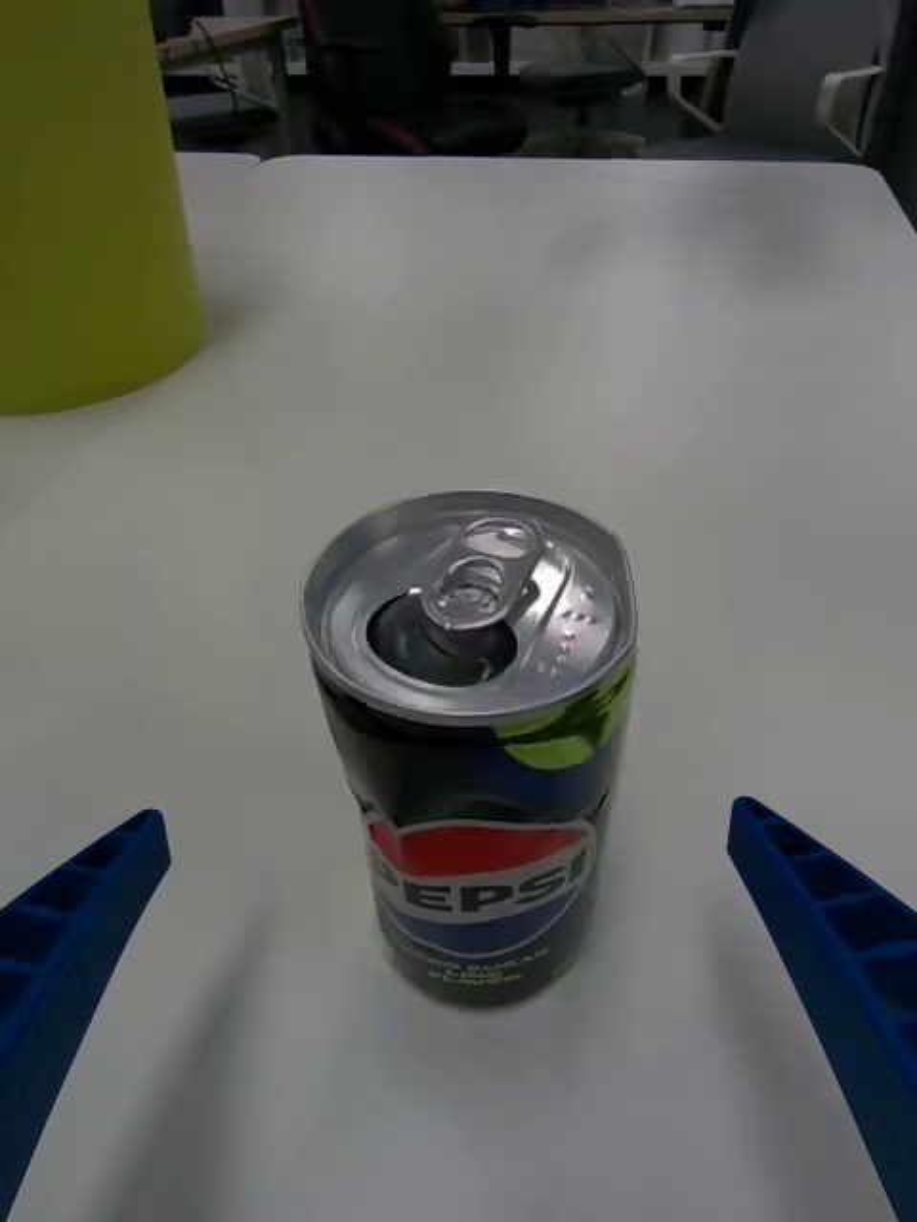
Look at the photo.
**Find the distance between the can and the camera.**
About 11 cm.

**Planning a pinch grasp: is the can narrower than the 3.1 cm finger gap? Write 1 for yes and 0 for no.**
0

